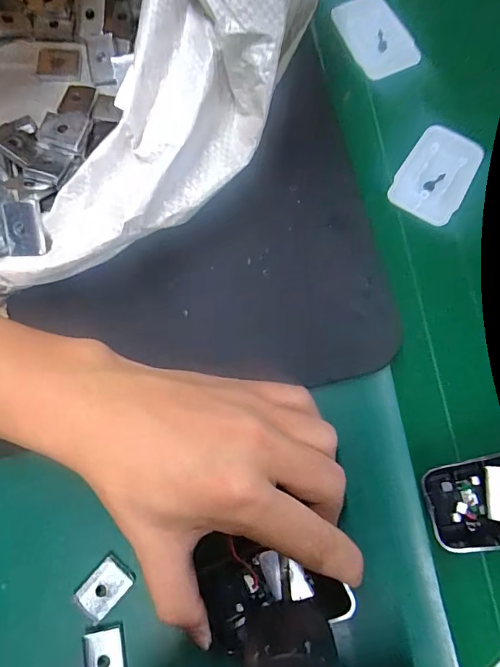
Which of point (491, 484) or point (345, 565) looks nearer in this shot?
point (345, 565)

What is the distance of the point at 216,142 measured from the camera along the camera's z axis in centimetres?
24.2

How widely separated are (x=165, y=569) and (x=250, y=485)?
0.197 feet

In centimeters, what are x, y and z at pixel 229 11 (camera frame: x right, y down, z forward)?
(-1.0, -15.4, 20.9)

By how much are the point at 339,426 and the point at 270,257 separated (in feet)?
0.358

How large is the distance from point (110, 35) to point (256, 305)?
205 millimetres

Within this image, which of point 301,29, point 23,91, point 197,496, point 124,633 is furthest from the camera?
point 23,91

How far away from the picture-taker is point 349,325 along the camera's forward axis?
25.6 cm

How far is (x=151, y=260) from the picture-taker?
26.0 cm

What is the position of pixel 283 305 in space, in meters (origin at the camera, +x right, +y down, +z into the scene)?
(0.021, -0.017, 0.264)

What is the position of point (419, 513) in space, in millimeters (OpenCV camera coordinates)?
(96, 101, 245)

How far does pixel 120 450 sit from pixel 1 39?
0.979 ft

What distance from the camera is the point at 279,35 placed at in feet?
0.720

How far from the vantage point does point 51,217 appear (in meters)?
0.236

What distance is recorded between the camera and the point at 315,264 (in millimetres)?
266

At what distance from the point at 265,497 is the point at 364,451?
0.101 m

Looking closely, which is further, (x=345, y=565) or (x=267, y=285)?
(x=267, y=285)

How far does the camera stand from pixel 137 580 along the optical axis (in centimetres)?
23.0

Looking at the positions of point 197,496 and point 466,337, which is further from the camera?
point 466,337

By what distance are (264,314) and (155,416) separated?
102 mm

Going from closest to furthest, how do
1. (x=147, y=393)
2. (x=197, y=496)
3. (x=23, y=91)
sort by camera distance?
(x=197, y=496) → (x=147, y=393) → (x=23, y=91)

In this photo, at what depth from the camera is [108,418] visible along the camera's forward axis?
18.8 centimetres

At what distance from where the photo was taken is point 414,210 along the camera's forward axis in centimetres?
28.9
